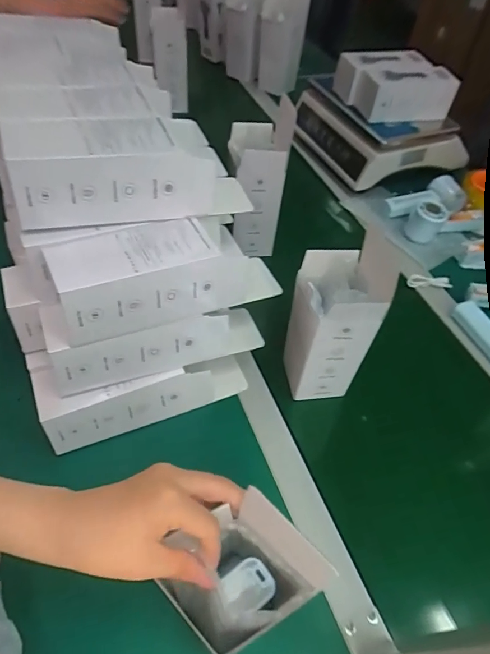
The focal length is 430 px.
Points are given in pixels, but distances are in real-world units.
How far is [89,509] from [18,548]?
0.051 m

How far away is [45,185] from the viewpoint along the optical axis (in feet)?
1.301

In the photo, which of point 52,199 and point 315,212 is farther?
point 315,212

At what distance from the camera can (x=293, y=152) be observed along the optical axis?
81.5 cm

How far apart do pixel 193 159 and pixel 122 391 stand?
0.264 m

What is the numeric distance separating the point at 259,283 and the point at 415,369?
12.94 inches

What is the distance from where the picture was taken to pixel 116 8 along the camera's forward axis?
0.889 m

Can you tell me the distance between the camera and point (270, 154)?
0.608 m

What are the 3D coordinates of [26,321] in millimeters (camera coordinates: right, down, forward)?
(-239, -6, 475)

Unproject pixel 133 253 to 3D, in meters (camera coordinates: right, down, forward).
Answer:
(-0.111, -0.073, 0.432)

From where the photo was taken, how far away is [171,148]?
1.427 ft

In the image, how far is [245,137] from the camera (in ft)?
2.190

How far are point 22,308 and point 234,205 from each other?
0.256m

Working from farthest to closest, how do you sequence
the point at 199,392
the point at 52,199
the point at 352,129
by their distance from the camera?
the point at 352,129 > the point at 199,392 > the point at 52,199

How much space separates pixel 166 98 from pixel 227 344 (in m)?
0.317

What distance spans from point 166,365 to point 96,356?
8.5 centimetres

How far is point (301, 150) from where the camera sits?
2.669ft

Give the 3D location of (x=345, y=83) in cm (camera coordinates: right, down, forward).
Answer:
(21.1, -50.9, 91.0)

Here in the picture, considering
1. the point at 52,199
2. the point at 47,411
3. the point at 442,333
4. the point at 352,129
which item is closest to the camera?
the point at 52,199

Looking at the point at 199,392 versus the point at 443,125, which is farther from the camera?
the point at 443,125

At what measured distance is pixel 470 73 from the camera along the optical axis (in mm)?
1537

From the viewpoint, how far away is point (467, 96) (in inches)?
63.03

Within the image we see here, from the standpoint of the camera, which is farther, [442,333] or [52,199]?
[442,333]
